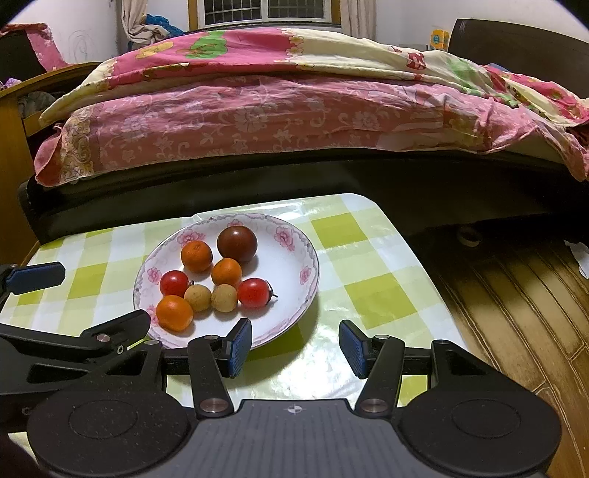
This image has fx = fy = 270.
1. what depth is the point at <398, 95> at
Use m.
Somewhere near 0.327 m.
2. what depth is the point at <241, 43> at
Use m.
Somewhere near 0.329 m.
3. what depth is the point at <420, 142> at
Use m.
Somewhere near 0.366 m.
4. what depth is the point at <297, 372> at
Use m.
Somewhere near 0.202 m.
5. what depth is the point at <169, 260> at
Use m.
Somewhere near 0.271 m.
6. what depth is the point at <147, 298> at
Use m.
Somewhere near 0.229 m.
